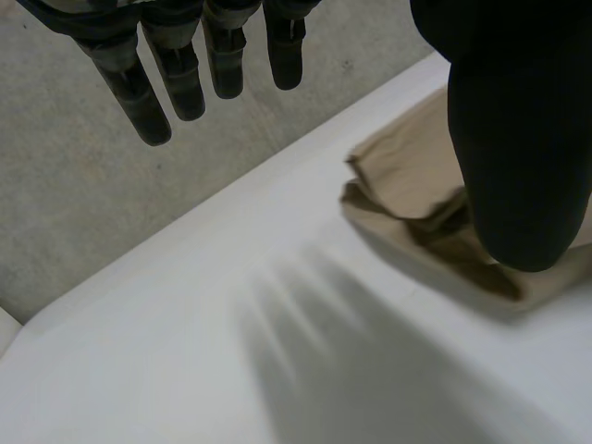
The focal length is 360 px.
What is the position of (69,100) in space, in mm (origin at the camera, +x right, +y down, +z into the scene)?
(-371, -204, 587)

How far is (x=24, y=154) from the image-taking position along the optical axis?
58.5 centimetres

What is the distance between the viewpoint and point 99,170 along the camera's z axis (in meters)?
0.629

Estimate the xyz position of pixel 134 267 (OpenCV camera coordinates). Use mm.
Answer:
(-257, 68, 573)

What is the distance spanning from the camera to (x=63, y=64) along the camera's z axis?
57.2 cm

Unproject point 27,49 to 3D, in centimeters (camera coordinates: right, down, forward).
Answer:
(-41.3, -26.9, 55.2)

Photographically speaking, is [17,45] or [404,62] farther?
[404,62]

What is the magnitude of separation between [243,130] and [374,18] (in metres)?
0.350

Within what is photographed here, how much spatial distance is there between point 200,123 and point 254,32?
0.631 feet

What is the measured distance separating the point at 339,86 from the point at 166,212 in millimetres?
425

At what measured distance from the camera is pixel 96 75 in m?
0.590

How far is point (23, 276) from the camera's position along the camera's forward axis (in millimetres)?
630

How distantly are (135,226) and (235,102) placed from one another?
0.973ft

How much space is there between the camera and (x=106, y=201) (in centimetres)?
64.6

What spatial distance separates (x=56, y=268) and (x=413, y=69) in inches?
31.03

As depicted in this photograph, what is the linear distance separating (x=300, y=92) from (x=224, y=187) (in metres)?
0.238

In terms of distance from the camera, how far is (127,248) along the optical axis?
0.677 meters

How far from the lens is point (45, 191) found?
60.9 centimetres

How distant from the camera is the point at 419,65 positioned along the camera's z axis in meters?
0.752
